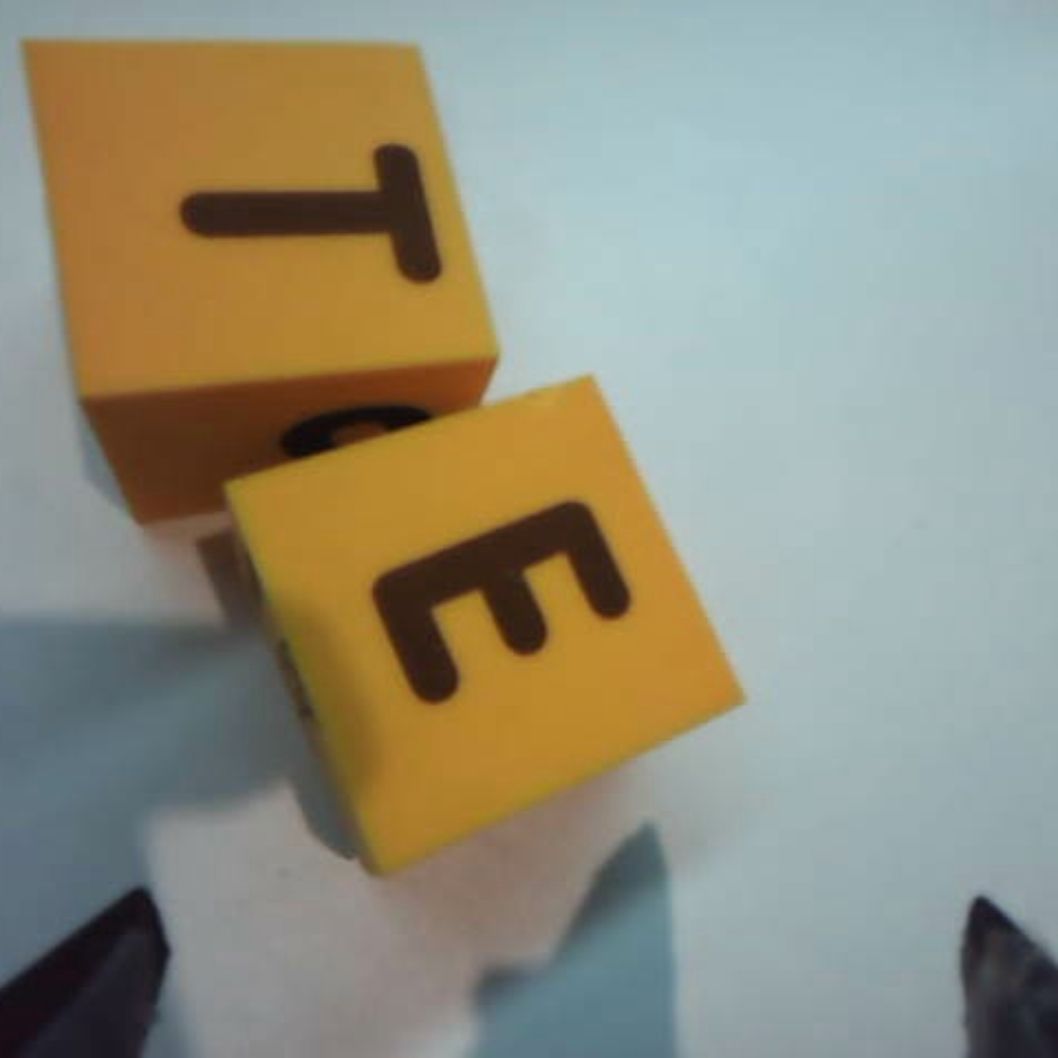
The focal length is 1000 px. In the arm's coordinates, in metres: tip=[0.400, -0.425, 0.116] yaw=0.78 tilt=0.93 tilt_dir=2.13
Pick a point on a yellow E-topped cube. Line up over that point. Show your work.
Yellow E-topped cube: pixel (481, 631)
Where the gripper would land: (465, 935)
Error right in the picture ~ -0.007 m
Error up in the picture ~ 0.034 m
Picture right, in the arm's axes = (cos(yaw), sin(yaw)) = (cos(0.78), sin(0.78)) = (0.711, 0.703)
Picture up, in the arm's axes = (-sin(yaw), cos(yaw)) = (-0.703, 0.711)
Move = error right * picture right + error up * picture up = -0.007 * (0.711, 0.703) + 0.034 * (-0.703, 0.711) = (-0.029, 0.019) m
New position = tip + move = (0.400, -0.425) + (-0.029, 0.019) = (0.371, -0.406) m
Length of the move = sqrt((-0.029)**2 + 0.019**2) = 0.035 m
Lined up to begin with (within 0.02 m)? 0.035 >= 0.02, so no
